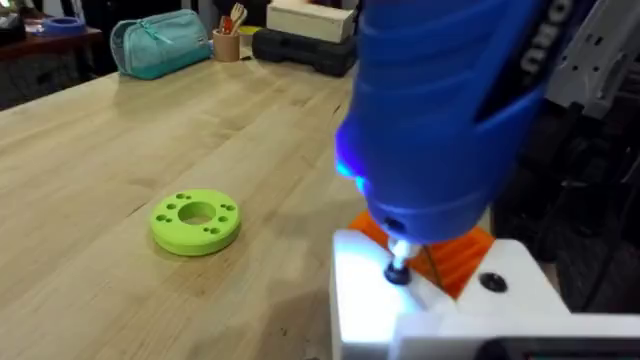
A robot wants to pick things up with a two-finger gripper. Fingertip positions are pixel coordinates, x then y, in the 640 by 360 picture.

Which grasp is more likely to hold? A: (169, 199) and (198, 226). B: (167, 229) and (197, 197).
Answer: A

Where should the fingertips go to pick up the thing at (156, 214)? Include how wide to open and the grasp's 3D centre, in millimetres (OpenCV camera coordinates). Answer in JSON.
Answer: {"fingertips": [[147, 262], [202, 222]], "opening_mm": 71, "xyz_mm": [-142, 58, 369]}

